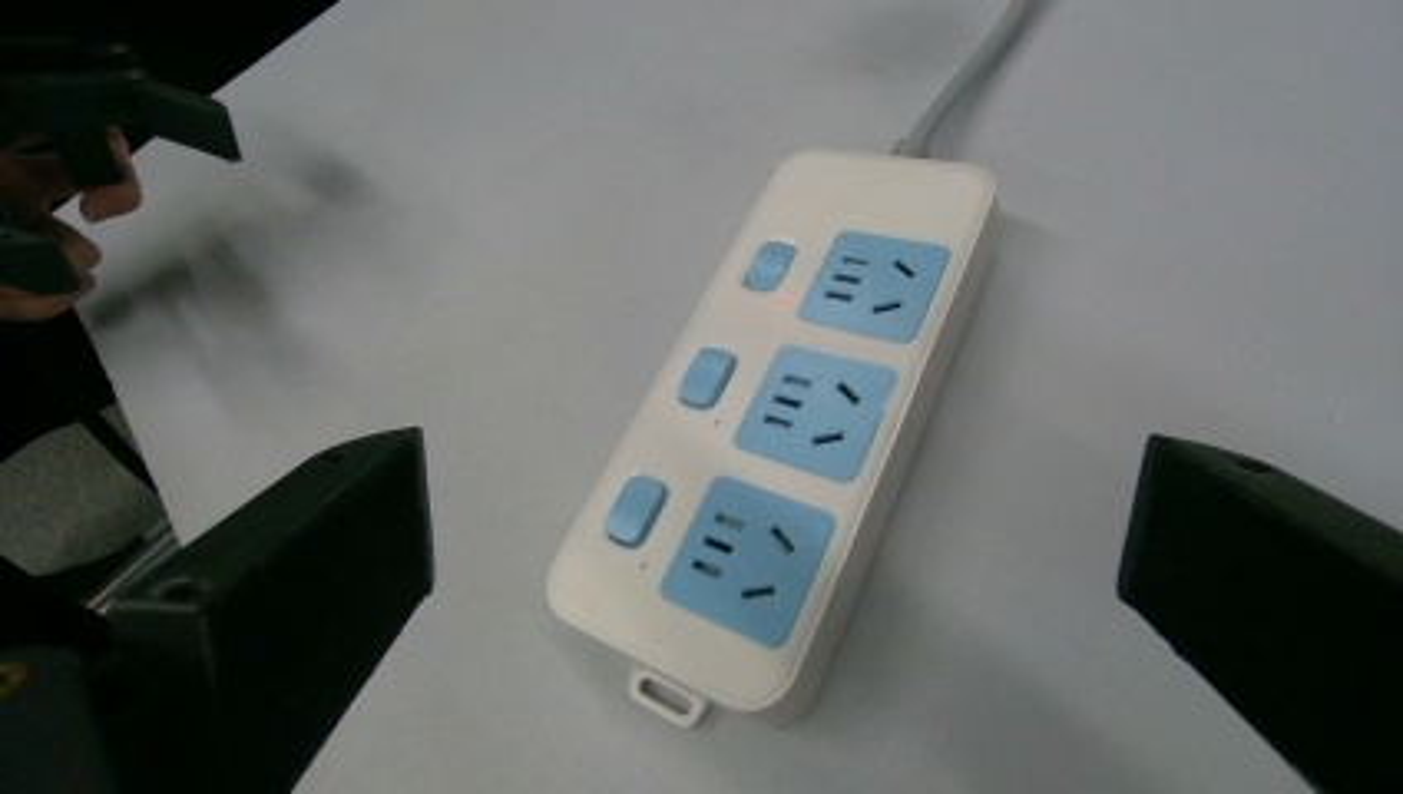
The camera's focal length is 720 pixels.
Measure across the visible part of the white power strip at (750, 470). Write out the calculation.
Real span ≈ 17.5 cm
Edges: (651, 708), (883, 156)
Apparent span = √((883 - 651)² + (708 - 156)²) = 599 px
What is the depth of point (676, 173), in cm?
29.7
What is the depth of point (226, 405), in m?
0.315
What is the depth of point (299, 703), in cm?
6.5
